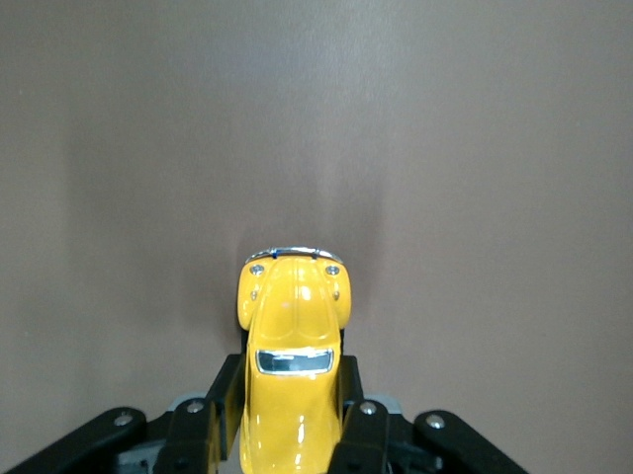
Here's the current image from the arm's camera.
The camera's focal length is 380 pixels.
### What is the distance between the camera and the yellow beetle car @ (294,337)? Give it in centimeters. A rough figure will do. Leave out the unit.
15

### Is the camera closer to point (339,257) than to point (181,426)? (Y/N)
N

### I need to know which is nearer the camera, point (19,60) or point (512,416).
point (19,60)

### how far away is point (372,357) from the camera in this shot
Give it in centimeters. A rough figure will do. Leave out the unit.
18

